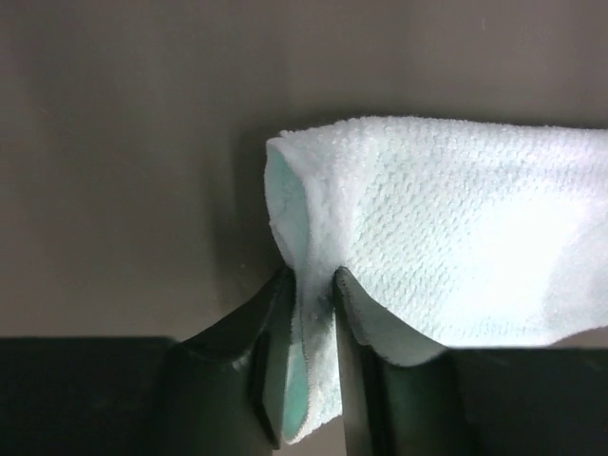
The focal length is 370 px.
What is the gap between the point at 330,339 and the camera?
14.2 centimetres

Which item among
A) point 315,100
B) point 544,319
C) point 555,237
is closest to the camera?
point 315,100

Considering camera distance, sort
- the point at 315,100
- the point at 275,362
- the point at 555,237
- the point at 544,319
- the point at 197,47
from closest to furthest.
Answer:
the point at 275,362 < the point at 197,47 < the point at 315,100 < the point at 555,237 < the point at 544,319

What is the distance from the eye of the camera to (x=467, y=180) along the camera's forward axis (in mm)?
151

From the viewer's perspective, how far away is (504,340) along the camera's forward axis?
0.669 ft

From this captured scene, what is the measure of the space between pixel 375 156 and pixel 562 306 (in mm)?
163

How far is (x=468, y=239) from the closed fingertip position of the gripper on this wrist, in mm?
72

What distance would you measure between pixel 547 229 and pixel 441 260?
0.210 feet

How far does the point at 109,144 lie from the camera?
4.32 inches

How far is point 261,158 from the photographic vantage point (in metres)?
0.130

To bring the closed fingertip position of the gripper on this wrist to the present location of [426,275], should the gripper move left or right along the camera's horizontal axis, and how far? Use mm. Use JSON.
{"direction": "right", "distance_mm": 50}

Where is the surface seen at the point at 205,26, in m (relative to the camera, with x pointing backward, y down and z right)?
(-0.109, -0.060, -0.031)

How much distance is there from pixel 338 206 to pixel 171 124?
59 mm

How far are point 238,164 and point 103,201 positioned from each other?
4.4cm

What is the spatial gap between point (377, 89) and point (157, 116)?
79 millimetres

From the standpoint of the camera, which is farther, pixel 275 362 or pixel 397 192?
pixel 397 192

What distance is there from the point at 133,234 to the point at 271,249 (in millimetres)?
49

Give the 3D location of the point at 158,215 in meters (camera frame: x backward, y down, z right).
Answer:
(-0.122, -0.004, -0.050)

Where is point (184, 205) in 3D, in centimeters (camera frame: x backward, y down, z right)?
(-12.5, -0.8, -4.2)

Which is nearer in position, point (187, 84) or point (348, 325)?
point (348, 325)

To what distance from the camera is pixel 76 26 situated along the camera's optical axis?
0.318ft

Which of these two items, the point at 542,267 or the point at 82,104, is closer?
the point at 82,104

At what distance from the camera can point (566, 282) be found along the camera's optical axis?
0.205m

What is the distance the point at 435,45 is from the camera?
142 mm

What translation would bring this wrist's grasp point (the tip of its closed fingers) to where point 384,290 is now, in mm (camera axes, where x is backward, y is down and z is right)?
(-8, 7, 31)

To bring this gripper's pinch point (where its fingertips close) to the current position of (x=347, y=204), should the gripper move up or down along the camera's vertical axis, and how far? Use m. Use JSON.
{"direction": "up", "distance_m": 0.027}

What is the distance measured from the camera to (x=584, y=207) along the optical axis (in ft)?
0.604
